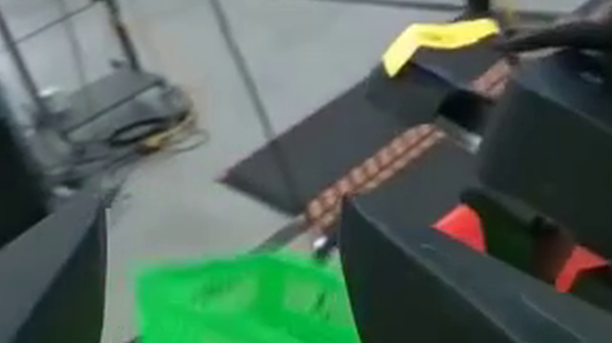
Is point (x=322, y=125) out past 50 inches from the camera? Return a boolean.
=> True
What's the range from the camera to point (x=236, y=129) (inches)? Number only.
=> 119.6
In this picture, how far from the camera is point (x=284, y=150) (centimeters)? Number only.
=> 275.3
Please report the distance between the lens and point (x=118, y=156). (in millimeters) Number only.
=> 3105
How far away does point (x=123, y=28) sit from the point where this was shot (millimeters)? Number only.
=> 3657
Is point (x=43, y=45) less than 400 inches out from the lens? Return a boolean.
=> True
